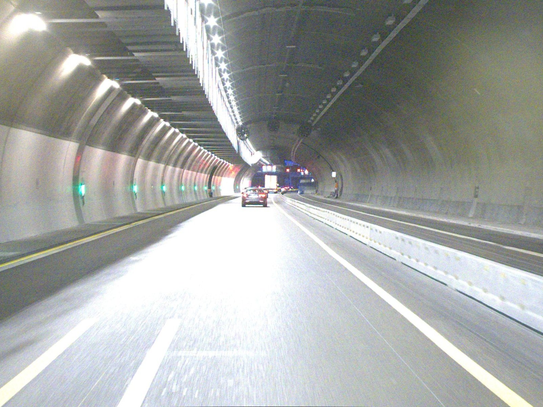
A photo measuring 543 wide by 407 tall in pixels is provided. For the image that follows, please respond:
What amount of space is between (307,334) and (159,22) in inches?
631

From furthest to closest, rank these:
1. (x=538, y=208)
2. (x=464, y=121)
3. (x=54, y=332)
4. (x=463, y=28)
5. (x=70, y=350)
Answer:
(x=464, y=121)
(x=538, y=208)
(x=463, y=28)
(x=54, y=332)
(x=70, y=350)

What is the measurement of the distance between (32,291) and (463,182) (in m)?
45.6

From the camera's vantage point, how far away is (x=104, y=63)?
34.8 meters

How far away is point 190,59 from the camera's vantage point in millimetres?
34656

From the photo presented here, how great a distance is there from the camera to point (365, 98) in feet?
245

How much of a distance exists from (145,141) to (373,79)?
43.0 ft

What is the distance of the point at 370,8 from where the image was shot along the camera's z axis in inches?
1670

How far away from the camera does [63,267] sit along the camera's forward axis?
2086 centimetres

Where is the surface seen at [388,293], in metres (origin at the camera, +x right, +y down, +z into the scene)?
(1.62, 1.24, 16.12)

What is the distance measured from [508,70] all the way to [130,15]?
1870 cm

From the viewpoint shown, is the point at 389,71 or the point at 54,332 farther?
the point at 389,71

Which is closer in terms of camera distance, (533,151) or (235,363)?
(235,363)

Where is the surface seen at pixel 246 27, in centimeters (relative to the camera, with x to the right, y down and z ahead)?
(-100, -702, 4681)

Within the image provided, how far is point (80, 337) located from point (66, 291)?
16.8 ft

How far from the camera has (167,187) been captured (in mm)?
78378

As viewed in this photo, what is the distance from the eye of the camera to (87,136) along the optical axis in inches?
1626

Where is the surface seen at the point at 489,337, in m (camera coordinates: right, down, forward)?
(2.16, 1.32, 11.57)

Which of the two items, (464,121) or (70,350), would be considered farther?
(464,121)

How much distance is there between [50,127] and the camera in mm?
34107

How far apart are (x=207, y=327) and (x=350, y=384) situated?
3678 millimetres

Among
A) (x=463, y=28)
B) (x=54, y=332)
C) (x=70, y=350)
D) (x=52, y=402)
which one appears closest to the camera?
(x=52, y=402)

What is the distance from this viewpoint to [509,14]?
3425cm
